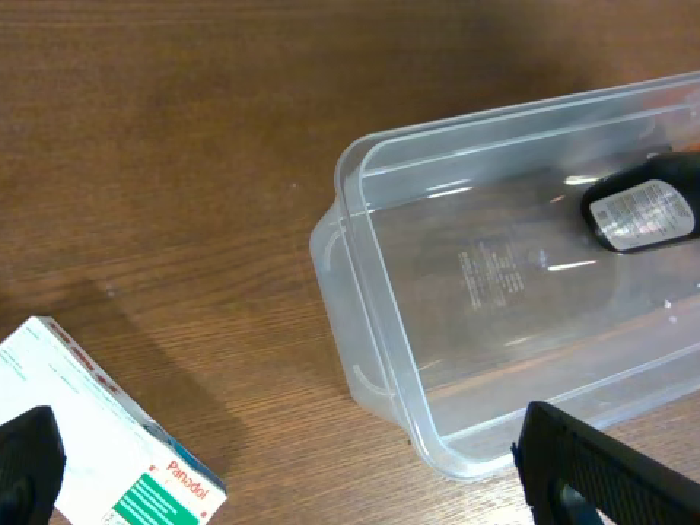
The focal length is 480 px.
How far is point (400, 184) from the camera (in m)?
0.254
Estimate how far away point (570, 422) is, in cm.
8.2
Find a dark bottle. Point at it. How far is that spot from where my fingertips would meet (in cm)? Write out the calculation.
Where the fingertips would meet: at (290, 431), depth: about 9.5 cm
Dark bottle: at (670, 199), depth: about 25.0 cm
Forward = object depth - fingertip depth = 25.0 - 9.5 = 15.5 cm
Right of the fingertips: about 20.1 cm
Down from the fingertips: about -6.8 cm
Distance = sqrt(forward^2 + right^2 + down^2) = sqrt(15.5^2 + 20.1^2 + (-6.8)^2) = 26.3 cm
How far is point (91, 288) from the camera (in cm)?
24.3
